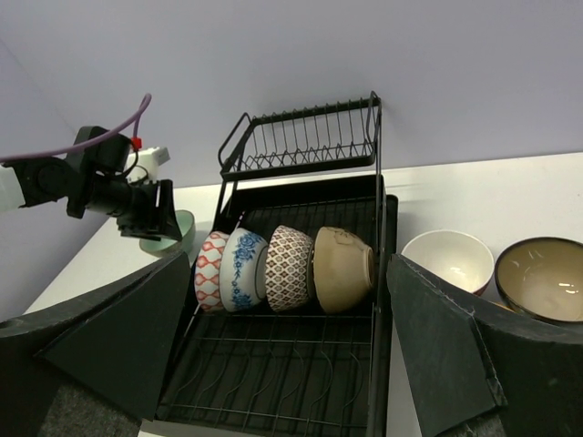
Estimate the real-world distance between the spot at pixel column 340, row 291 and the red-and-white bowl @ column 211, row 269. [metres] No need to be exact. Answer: 0.17 m
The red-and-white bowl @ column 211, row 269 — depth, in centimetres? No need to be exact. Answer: 47 cm
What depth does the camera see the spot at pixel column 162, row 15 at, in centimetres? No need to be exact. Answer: 66 cm
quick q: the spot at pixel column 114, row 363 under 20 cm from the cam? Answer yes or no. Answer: Yes
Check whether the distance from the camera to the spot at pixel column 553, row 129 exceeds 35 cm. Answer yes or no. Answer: Yes
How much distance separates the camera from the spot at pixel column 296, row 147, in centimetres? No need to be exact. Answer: 76 cm
